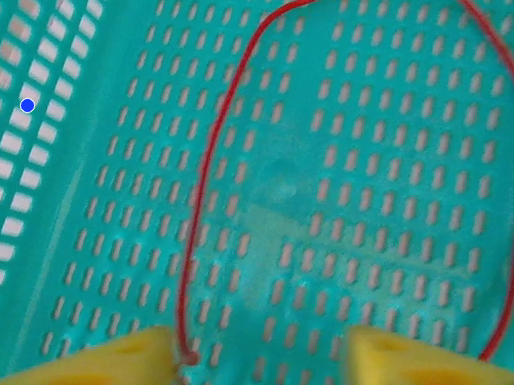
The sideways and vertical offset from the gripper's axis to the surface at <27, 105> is 3.7 inches left and 1.4 inches up.
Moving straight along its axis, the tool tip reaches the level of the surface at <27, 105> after 3.6 inches.
